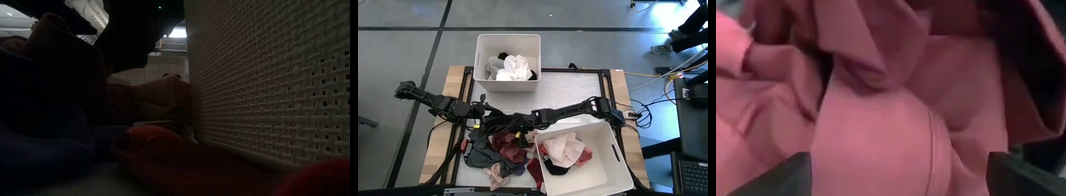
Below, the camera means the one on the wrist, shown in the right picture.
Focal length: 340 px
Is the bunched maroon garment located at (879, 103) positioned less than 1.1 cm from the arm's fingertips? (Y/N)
N

